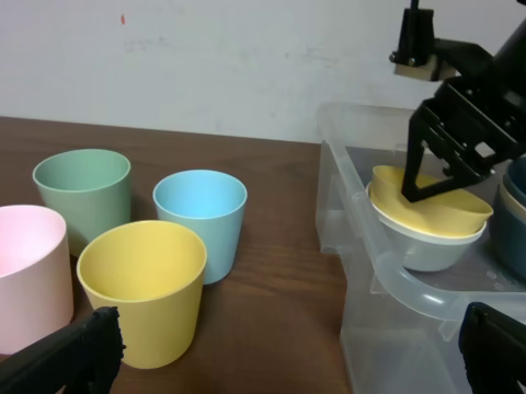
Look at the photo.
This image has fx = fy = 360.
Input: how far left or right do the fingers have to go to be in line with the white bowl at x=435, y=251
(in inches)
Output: 5.4 to the right
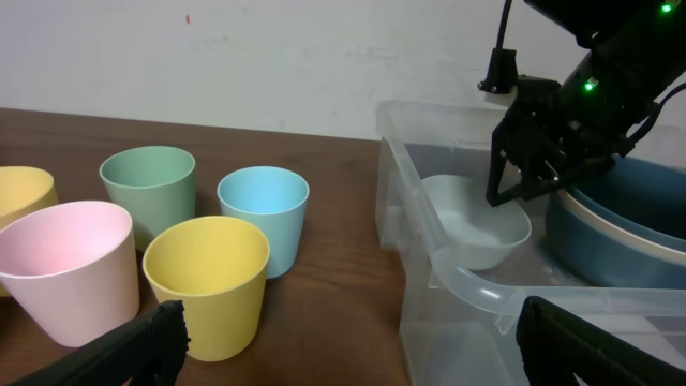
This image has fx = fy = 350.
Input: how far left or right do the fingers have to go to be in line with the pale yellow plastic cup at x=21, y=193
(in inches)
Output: 10.2 to the left
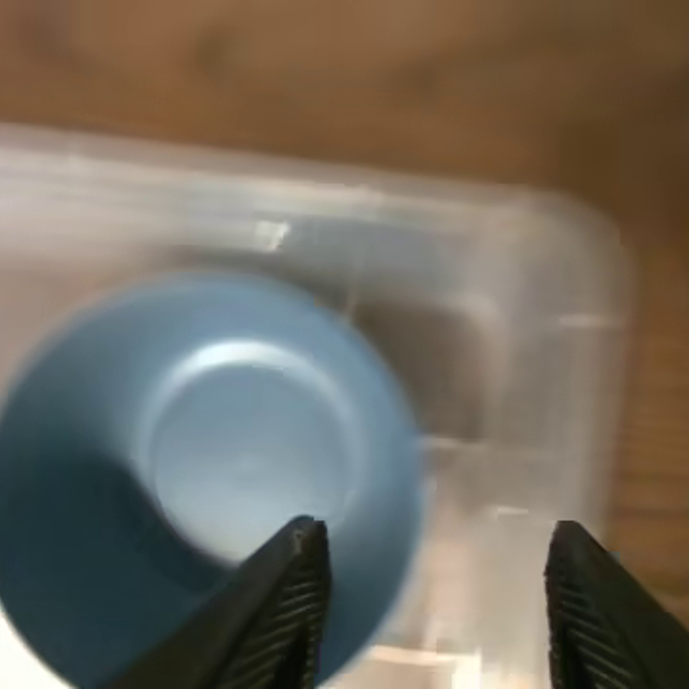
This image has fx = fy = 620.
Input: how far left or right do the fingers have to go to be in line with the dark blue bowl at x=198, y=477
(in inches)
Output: 4.3 to the left
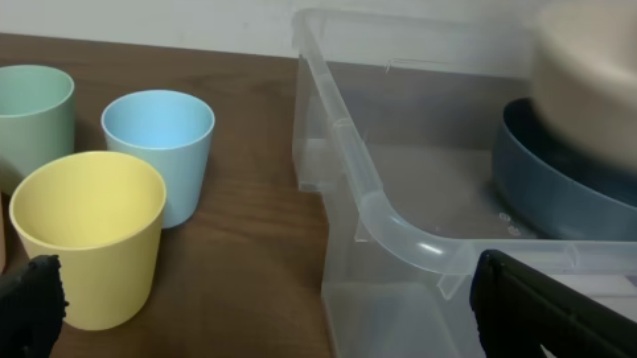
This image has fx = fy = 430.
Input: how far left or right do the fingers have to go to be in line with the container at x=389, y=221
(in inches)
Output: 2.0 to the right
